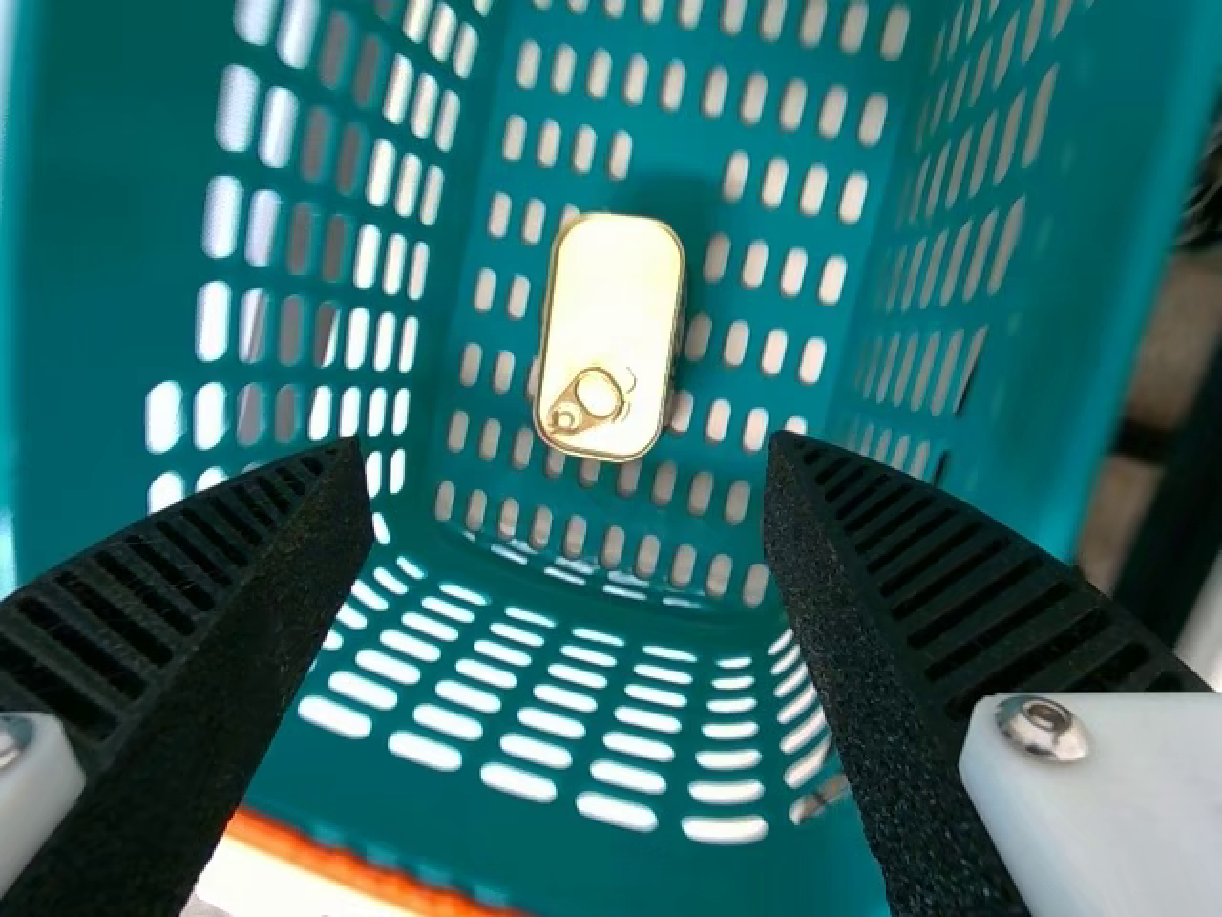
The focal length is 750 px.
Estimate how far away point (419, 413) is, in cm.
37.7
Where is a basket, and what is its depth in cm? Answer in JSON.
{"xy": [764, 58], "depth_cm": 33.9}
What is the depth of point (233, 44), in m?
0.231
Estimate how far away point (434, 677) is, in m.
0.299
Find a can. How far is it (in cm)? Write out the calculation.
Location: (617, 316)
Edge pixels: (594, 461), (627, 215)
Size in pixels = sqrt((627 - 594)^2 + (461 - 215)^2) = 248 px
Physical size: about 10.4 cm
Depth = focal length * physical size / size in pixels = 750 * 10.4 / 248 = 31.5 cm
